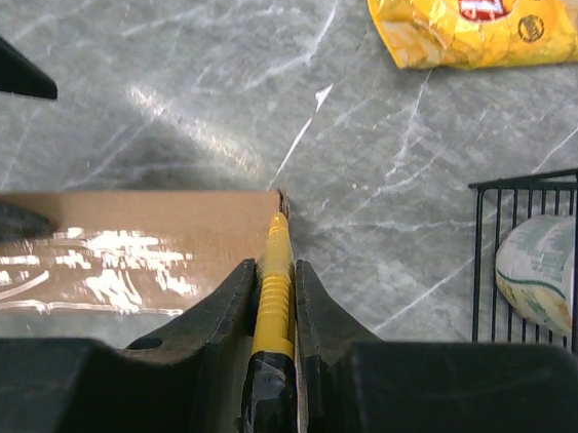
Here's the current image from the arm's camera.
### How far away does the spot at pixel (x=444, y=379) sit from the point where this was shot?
31 millimetres.

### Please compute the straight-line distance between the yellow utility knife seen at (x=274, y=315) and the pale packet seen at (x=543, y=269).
279 millimetres.

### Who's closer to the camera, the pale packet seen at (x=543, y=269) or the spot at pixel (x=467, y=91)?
The pale packet seen at (x=543, y=269).

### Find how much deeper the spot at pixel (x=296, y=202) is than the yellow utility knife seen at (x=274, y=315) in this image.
278 millimetres.

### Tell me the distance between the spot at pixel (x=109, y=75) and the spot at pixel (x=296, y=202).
214 millimetres.

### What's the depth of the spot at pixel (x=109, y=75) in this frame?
380 millimetres.

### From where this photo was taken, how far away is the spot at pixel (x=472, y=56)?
361 millimetres.

